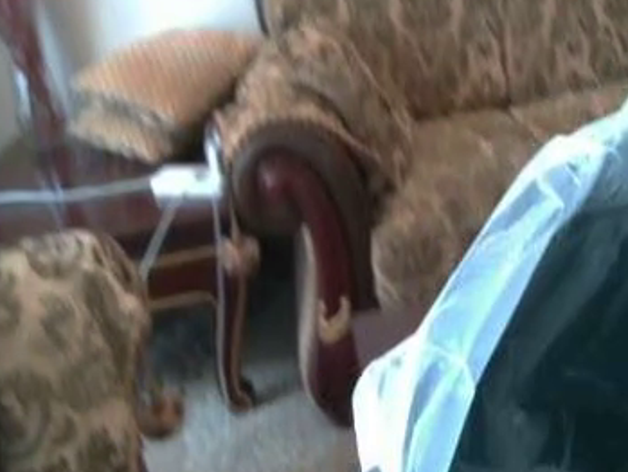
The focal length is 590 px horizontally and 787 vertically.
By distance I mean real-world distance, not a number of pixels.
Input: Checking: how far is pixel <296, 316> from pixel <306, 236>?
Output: 0.7 ft
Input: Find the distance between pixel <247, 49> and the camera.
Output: 6.1 ft
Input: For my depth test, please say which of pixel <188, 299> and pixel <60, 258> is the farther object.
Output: pixel <188, 299>
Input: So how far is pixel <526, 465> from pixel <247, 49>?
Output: 5.7 ft
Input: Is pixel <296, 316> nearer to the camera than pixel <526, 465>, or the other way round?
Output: pixel <526, 465>
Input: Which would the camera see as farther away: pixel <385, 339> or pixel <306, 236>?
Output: pixel <306, 236>
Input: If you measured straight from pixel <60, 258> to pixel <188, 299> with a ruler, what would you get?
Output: 2.0 ft
